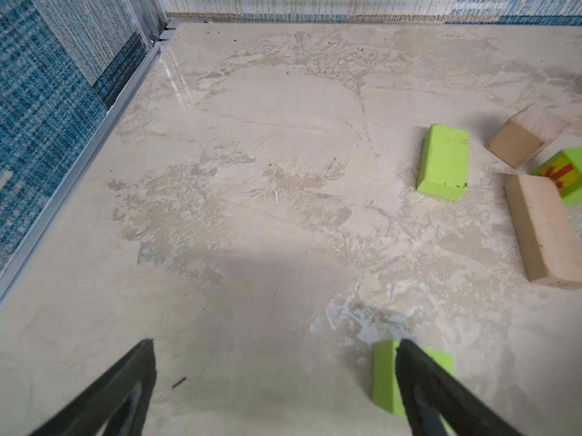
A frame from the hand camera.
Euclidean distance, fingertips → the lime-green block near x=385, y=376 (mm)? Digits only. 67
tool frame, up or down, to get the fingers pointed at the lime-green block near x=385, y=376 down
